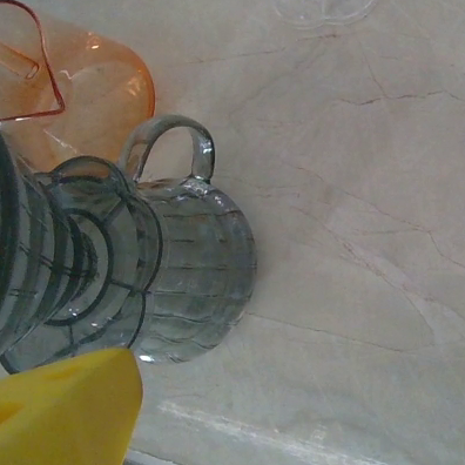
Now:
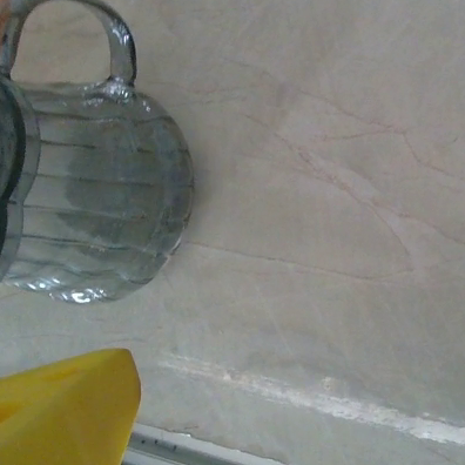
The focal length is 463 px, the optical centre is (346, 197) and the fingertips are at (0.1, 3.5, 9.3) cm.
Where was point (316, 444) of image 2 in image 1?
out of view
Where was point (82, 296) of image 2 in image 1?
[161, 358]
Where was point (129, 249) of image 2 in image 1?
[206, 321]
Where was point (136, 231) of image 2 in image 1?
[212, 306]
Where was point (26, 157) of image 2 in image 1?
[162, 256]
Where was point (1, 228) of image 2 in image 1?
[143, 311]
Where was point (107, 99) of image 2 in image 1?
[192, 196]
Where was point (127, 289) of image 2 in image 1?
[196, 353]
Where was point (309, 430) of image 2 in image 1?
out of view
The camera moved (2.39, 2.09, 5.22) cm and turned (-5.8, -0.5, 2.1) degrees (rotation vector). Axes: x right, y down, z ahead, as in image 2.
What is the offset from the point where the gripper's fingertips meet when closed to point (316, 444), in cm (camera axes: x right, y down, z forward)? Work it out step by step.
Same point in image 1: out of view, so can't triangulate
Estimated depth ~ 21.0 cm
Right of the camera = (x - centre x) * depth / focal length = (316 - 346) * 21.0 / 463 = -1.4 cm
Down from the camera = (y - centre y) * depth / focal length = (444 - 197) * 21.0 / 463 = 11.2 cm
From the fingertips = (right, down, depth) - fingertips = (-1.4, 11.2, 21.0) - (0.1, 3.5, 9.3) = (-1.5, 7.7, 11.7) cm
Would closing now pinch that exact spot? no
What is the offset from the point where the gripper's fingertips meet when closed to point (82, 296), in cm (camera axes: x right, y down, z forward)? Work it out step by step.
Same point in image 1: (161, 358)
Lens distortion: small
Corrected for the turn = (161, 358) rotated by (5.8, 0.5, -2.1) degrees = (176, 313)
Disparity in x = 176 - 82 = 94 px
Pixels from centre = 176 - 346 = -170 px
Depth = (focal length * move right - pixels from centre * move ahead) / disparity = (463 * 2.39 - (-170) * 5.22) / 94 = (1106.57 - (-887.4)) / 94 = 1993.97 / 94 = 21.2 cm
Right of the camera ~ -12.2 cm
Down from the camera ~ 4.6 cm
From the fingertips = (right, down, depth) - fingertips = (-12.2, 4.6, 21.2) - (0.1, 3.5, 9.3) = (-12.3, 1.1, 11.9) cm
Would closing now pinch that exact spot? no
